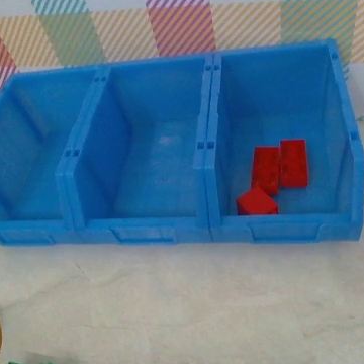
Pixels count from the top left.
What's the distance between the gripper's fingertips and the red legos @ (x=279, y=171)? Answer in millimeters. Number only.
Answer:
412
I need to line up with the containers @ (x=284, y=229). How far sideways? Answer in millimeters. Number only. Use signs: + is left.
Answer:
-96
How far ahead of your fingertips is the containers @ (x=284, y=229), counting only the way the gripper faces? Answer in millimeters. Number only.
Answer:
272
